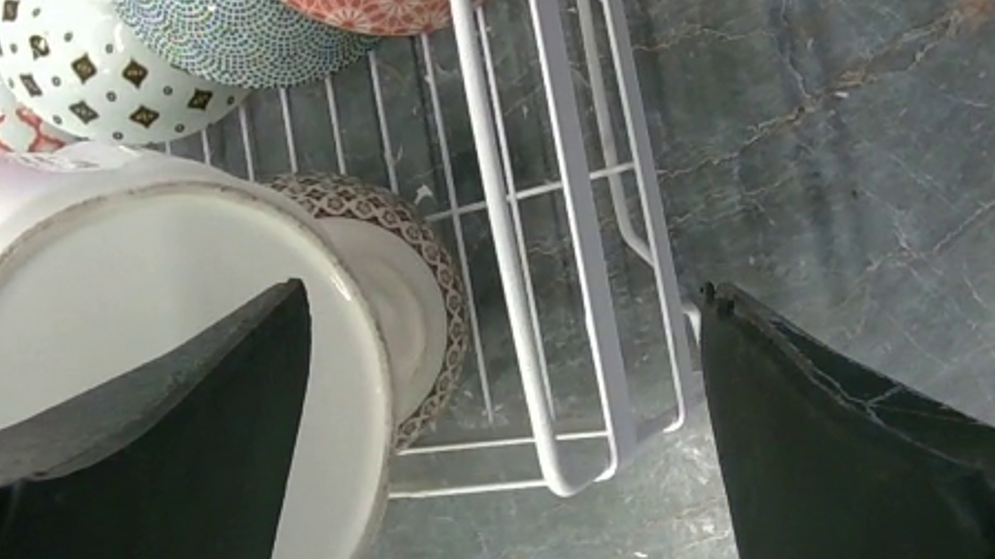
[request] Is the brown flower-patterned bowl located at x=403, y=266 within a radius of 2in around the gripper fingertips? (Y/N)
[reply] N
